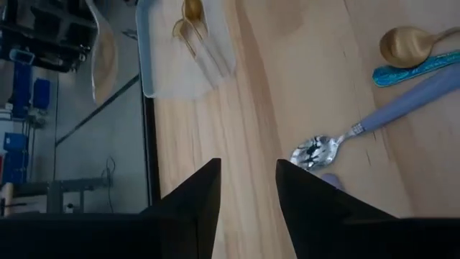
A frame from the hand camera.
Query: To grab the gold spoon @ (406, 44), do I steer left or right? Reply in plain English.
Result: The gold spoon @ (406, 44) lies to the gripper's right.
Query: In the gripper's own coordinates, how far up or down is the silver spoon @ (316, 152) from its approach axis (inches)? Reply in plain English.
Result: The gripper's vertical error to the silver spoon @ (316, 152), expressed in its own frame, is 1.9in down.
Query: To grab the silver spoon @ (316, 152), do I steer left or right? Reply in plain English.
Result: The silver spoon @ (316, 152) lies to the gripper's right.
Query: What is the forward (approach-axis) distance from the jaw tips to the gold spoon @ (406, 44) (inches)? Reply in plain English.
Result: To be level with the gold spoon @ (406, 44), the gripper must still advance 4.8in.
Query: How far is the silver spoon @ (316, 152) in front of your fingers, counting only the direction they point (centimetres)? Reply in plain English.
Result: Counting only the direction the gripper points, the silver spoon @ (316, 152) is ahead of the jaw tips by 12.5cm.
